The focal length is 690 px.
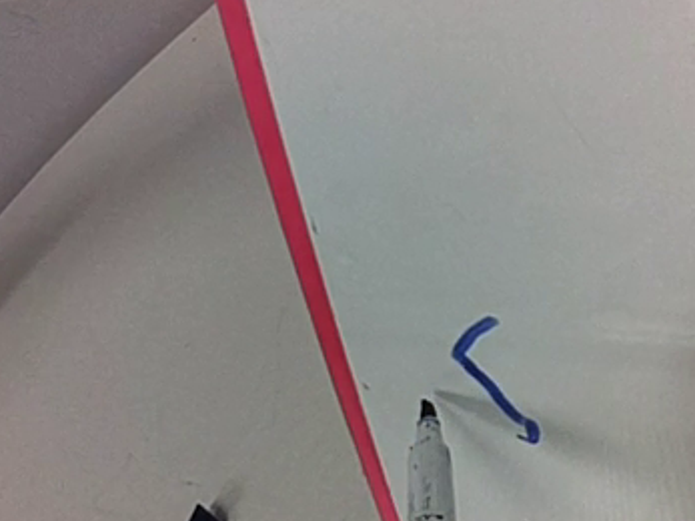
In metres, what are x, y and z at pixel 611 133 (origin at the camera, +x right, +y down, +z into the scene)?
(0.037, -0.019, 0.093)

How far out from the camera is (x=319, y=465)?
264 mm

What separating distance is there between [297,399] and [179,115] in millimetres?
274

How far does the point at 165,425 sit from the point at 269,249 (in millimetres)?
103

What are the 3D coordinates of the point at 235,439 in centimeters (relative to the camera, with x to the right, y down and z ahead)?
(-4.9, 7.6, 29.0)

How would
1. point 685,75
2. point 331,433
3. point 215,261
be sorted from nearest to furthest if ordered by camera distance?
1. point 685,75
2. point 331,433
3. point 215,261

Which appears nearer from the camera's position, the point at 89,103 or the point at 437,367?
the point at 437,367

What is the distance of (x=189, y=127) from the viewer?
0.467m

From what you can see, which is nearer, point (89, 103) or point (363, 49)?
point (363, 49)

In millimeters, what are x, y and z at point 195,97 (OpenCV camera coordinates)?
(-113, -120, 493)

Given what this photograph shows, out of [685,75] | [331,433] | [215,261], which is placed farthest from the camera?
[215,261]

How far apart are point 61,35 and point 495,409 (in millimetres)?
525

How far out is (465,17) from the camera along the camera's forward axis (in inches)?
3.77

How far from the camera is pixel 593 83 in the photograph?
90 mm

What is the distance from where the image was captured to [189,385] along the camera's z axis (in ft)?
1.054

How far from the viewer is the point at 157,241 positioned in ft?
1.322

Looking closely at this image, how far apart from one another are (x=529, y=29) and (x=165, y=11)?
0.560 m

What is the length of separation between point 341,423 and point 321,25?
0.191 metres

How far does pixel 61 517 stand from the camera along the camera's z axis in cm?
30.9

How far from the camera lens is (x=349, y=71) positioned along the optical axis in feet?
0.372

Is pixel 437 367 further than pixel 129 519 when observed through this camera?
No

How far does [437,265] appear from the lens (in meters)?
0.127
